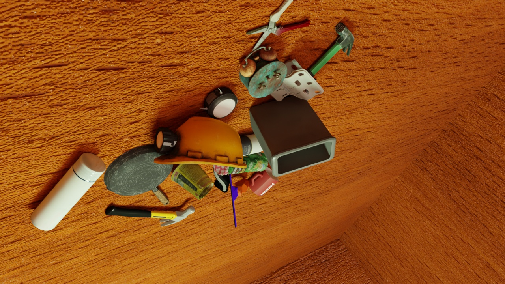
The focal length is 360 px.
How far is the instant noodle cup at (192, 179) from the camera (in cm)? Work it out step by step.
Opposite edges: (176, 166), (210, 190)
Actual span across the view ~ 12.7 cm
Span in the image = sqrt((210 - 176)**2 + (190 - 166)**2) = 42 px
Distance from the camera = focal length * actual span / span in the image = 360 * 12.7 / 42 = 108.9 cm
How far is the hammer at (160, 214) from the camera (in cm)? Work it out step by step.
Opposite edges: (105, 212), (193, 212)
Actual span across the view ~ 29.8 cm
Span in the image = 193 - 105 = 88 px
Distance from the camera = focal length * actual span / span in the image = 360 * 29.8 / 88 = 121.9 cm
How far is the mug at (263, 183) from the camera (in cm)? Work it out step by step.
Opposite edges: (250, 189), (271, 170)
Actual span across the view ~ 11.5 cm
Span in the image = sqrt((271 - 250)**2 + (189 - 170)**2) = 28 px
Distance from the camera = focal length * actual span / span in the image = 360 * 11.5 / 28 = 147.9 cm
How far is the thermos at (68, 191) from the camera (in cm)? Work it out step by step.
Opposite edges: (98, 156), (35, 227)
Actual span across the view ~ 23.5 cm
Span in the image = sqrt((98 - 35)**2 + (227 - 156)**2) = 95 px
Distance from the camera = focal length * actual span / span in the image = 360 * 23.5 / 95 = 89.1 cm
